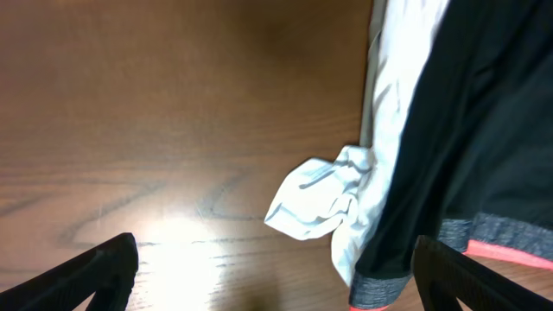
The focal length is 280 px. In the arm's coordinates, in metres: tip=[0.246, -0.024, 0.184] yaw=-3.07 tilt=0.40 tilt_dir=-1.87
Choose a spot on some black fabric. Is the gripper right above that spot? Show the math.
Black fabric: at (475, 163)
Going straight down, the gripper lands at: (245, 177)
Gap right in the picture ≈ 0.237 m
Gap up in the picture ≈ 0.016 m
Picture right, in the arm's axes = (cos(yaw), sin(yaw)) = (cos(-3.07), sin(-3.07)) = (-0.997, -0.072)
Picture up, in the arm's axes = (-sin(yaw), cos(yaw)) = (0.072, -0.997)
Move = gap right × picture right + gap up × picture up = 0.237 × (-0.997, -0.072) + 0.016 × (0.072, -0.997) = (-0.235, -0.033) m
New position = tip + move = (0.246, -0.024) + (-0.235, -0.033) = (0.011, -0.057) m
Distance to move = √((-0.235)² + (-0.033)²) = 0.237 m
Lined up (within 0.02 m)? 0.237 ≥ 0.02, so no
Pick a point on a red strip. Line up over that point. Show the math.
Red strip: at (479, 249)
Going straight down, the gripper lands at: (245, 177)
Gap right in the picture ≈ 0.275 m
Gap up in the picture ≈ -0.088 m
Picture right, in the arm's axes = (cos(yaw), sin(yaw)) = (cos(-3.07), sin(-3.07)) = (-0.997, -0.072)
Picture up, in the arm's axes = (-sin(yaw), cos(yaw)) = (0.072, -0.997)
Move = gap right × picture right + gap up × picture up = 0.275 × (-0.997, -0.072) + (-0.088) × (0.072, -0.997) = (-0.281, 0.068) m
New position = tip + move = (0.246, -0.024) + (-0.281, 0.068) = (-0.035, 0.044) m
Distance to move = √((-0.281)² + 0.068²) = 0.289 m
Lined up to begin with (within 0.02 m)? 0.289 ≥ 0.02, so no
